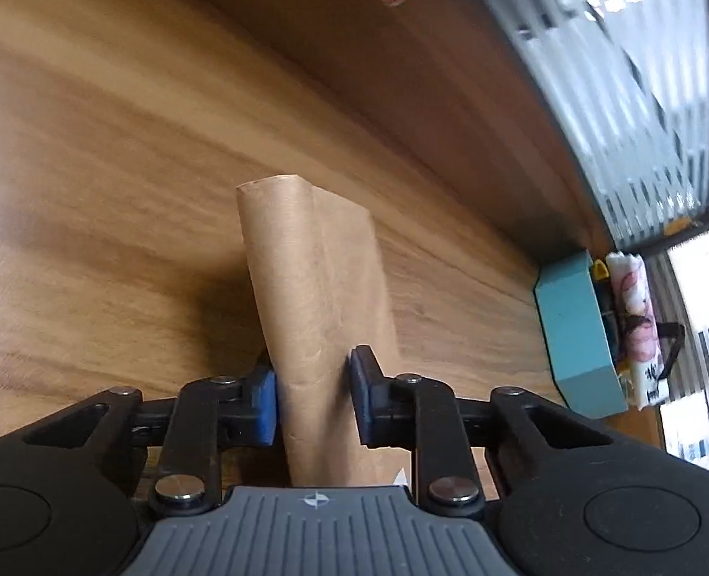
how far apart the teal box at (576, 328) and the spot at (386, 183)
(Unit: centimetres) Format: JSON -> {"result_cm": 42.3}
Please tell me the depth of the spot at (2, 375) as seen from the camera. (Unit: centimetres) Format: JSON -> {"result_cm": 9.9}
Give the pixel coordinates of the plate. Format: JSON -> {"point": null}
